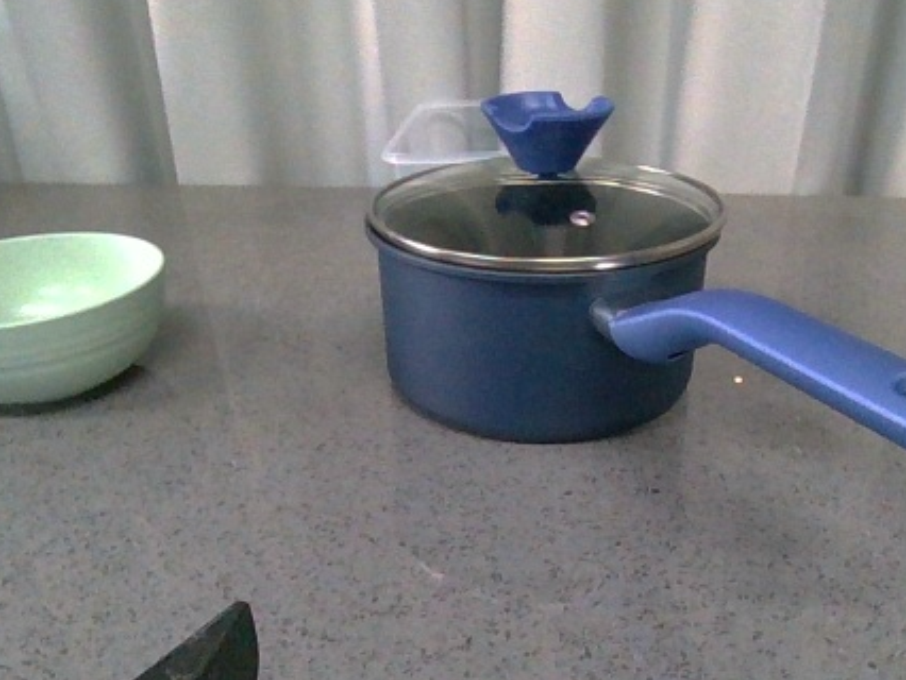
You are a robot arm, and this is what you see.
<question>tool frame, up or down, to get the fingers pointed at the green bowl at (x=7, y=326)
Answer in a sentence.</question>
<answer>It's down in the gripper's frame.</answer>
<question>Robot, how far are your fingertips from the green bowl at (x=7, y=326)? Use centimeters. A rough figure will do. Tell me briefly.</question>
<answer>Estimated at 36 centimetres.</answer>
